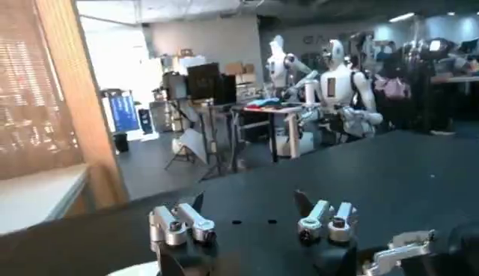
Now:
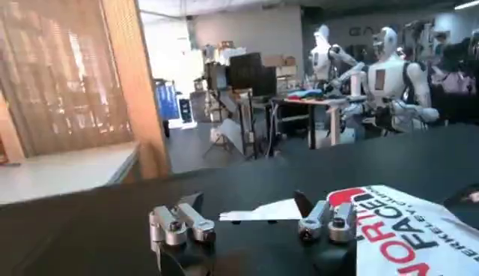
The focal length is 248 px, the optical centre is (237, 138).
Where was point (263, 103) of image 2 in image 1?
[224, 113]
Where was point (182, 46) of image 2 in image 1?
[139, 55]
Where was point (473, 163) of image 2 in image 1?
[407, 170]
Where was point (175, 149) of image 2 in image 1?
[135, 163]
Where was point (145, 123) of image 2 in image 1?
[94, 142]
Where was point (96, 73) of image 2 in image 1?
[35, 89]
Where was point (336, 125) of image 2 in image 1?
[294, 132]
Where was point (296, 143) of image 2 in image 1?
[258, 150]
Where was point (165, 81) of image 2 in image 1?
[122, 91]
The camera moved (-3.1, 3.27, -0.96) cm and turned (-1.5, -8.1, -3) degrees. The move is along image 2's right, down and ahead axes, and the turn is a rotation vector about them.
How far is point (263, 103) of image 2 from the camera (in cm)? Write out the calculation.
In image 1: (224, 113)
Lens distortion: small
Without the rotation = (224, 113) rotated by (1.5, 8.1, 3) degrees = (261, 107)
Parallax in y = 107 − 103 = 4 px, too small to triangulate
Depth by eye ≈ 250.4 cm
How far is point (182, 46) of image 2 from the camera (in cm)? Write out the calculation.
In image 1: (139, 55)
Lens distortion: small
Without the rotation = (139, 55) rotated by (1.5, 8.1, 3) degrees = (181, 47)
Parallax in x = 181 − 182 = -1 px, too small to triangulate
Depth by eye ≈ 641.8 cm
